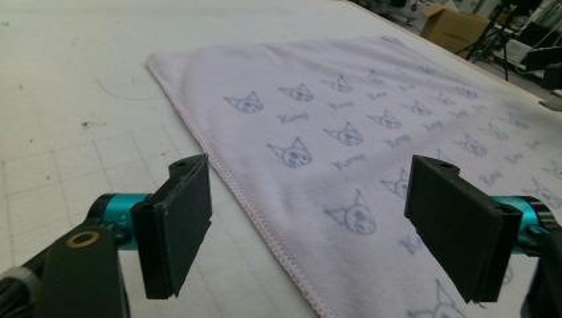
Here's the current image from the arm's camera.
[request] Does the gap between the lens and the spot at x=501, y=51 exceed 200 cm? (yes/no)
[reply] yes
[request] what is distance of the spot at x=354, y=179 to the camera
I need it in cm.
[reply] 19.0 cm
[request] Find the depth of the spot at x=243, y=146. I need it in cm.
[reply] 19.0 cm
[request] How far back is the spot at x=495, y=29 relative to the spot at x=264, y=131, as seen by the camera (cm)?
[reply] 225.2 cm
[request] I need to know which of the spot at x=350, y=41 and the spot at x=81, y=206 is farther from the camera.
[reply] the spot at x=350, y=41
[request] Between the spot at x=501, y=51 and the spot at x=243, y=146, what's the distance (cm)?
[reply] 333.0 cm
